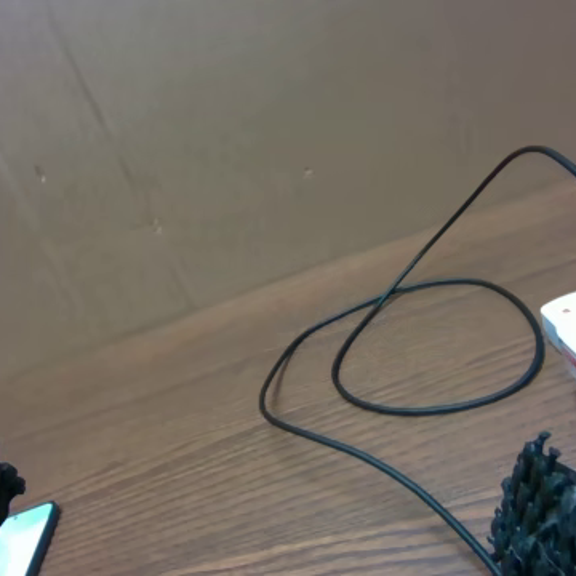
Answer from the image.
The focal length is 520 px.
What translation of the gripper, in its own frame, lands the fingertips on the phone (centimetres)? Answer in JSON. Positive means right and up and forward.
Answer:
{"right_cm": -18.4, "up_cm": -27.0, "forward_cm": 21.1}
